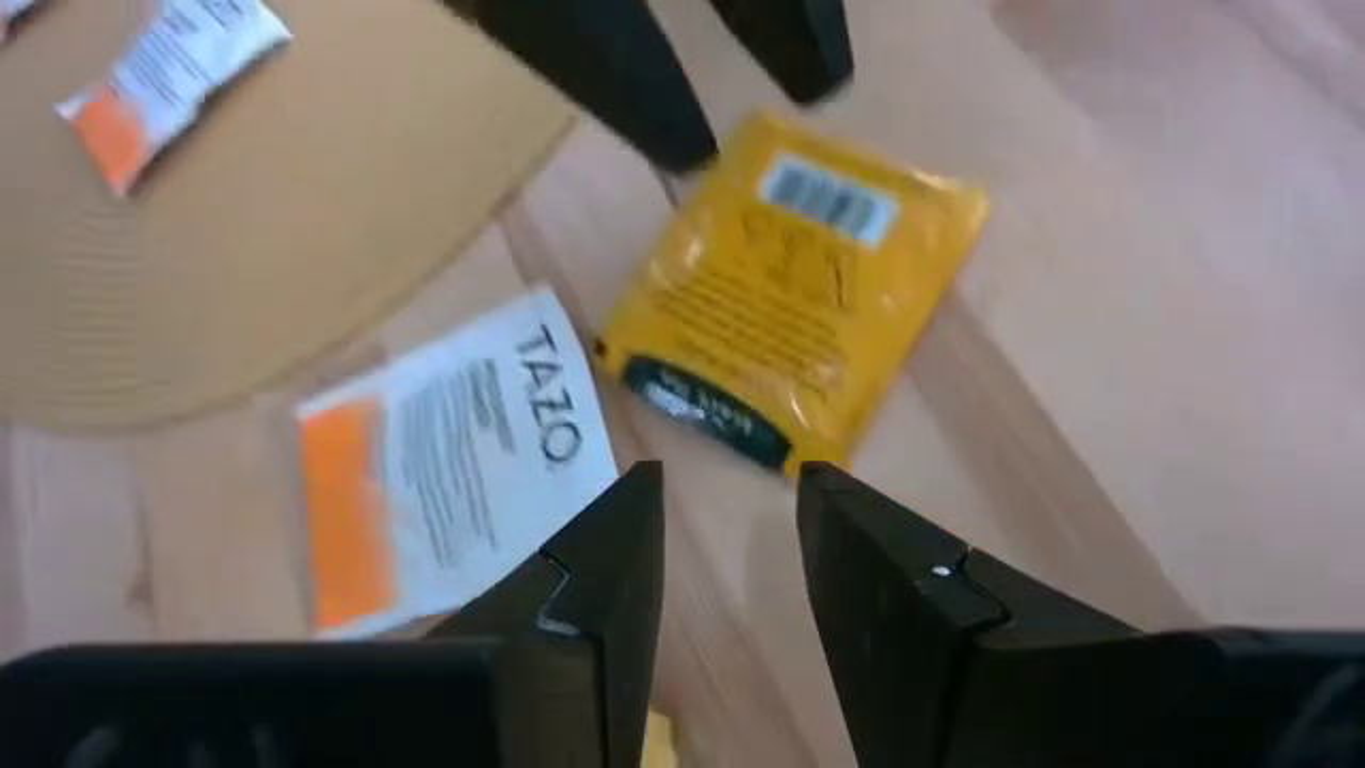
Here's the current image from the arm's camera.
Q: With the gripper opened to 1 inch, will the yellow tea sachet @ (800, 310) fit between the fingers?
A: no
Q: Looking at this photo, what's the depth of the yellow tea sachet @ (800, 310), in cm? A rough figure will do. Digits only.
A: 15
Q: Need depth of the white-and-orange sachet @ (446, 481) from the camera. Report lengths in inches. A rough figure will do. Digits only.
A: 7
